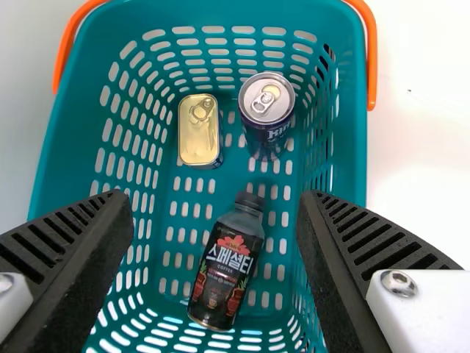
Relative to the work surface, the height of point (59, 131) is 0.080 meters.
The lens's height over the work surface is 0.281 meters.
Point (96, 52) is 0.060 meters above the work surface.
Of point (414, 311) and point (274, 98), point (274, 98) is lower.
